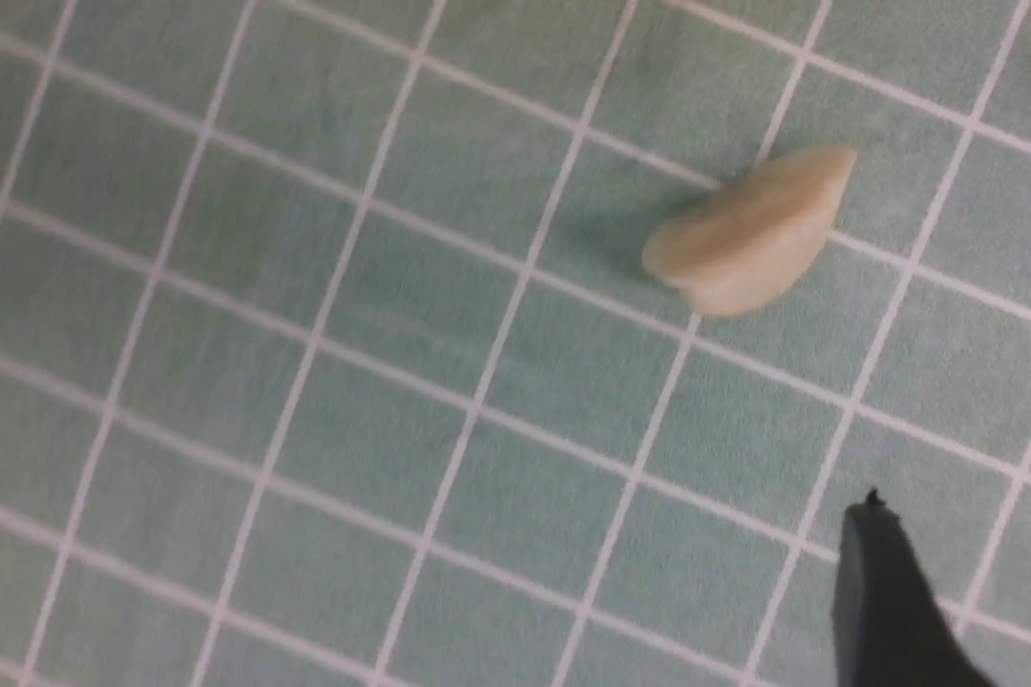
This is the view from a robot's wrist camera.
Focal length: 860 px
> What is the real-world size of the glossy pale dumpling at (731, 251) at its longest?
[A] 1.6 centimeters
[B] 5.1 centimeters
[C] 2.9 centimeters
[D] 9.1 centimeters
B
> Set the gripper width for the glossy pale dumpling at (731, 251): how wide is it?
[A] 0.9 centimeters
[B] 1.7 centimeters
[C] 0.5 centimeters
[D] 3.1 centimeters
D
